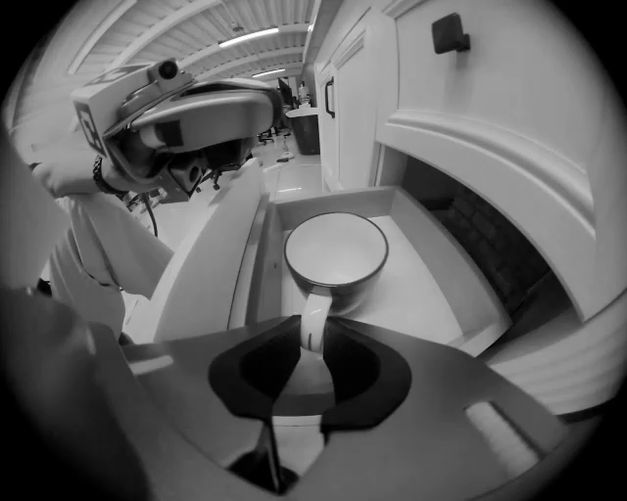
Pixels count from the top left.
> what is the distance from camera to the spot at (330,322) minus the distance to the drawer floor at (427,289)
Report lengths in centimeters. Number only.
-5.7
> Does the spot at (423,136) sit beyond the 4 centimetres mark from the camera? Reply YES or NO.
YES
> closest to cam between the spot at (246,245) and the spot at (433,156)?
spot at (433,156)
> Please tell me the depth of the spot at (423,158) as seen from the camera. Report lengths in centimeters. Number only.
10.8
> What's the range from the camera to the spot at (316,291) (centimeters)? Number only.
11.0
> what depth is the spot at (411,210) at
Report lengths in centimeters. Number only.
18.8
